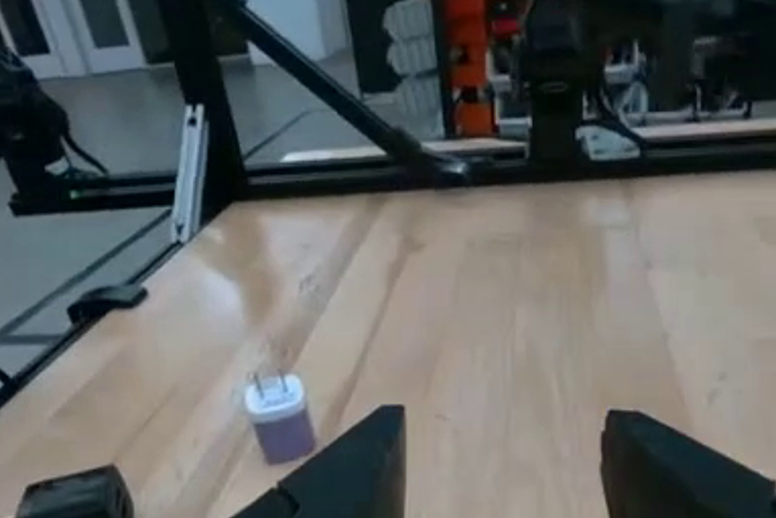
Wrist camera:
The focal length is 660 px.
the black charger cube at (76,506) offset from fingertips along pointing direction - 14.4 cm
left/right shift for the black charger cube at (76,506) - left 16.9 cm
